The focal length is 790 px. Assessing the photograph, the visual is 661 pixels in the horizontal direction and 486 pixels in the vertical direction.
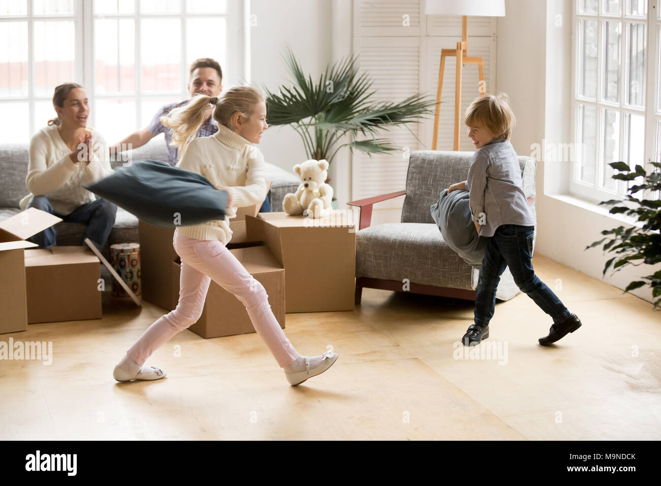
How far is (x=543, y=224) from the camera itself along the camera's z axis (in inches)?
205

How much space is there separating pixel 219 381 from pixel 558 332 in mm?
1496

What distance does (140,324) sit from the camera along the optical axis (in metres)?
3.87

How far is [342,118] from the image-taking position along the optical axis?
15.9ft

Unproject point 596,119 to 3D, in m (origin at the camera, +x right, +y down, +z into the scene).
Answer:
(1.60, -0.74, 4.76)

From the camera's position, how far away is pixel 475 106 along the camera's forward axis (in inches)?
132

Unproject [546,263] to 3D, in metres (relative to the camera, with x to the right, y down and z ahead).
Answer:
(1.38, 0.13, 5.05)

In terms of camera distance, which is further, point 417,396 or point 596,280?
point 596,280

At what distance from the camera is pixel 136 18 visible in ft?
17.8

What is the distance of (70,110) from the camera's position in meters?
4.13

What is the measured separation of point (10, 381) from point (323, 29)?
3.41m

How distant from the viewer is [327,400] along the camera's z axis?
9.61 feet

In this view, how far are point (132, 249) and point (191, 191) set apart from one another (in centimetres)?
161

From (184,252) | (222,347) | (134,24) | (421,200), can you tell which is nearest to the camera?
(184,252)

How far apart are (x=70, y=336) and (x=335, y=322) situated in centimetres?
125

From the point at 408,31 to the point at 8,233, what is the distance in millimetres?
3088

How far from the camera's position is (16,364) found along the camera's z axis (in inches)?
131

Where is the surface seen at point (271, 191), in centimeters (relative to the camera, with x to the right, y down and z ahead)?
(-33, -29, 447)

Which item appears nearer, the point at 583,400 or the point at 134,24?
the point at 583,400

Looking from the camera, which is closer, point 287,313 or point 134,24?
point 287,313

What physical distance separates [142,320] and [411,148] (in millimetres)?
2572

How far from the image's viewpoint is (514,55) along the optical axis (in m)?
5.46

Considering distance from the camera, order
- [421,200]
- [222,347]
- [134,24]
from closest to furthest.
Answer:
[222,347] < [421,200] < [134,24]
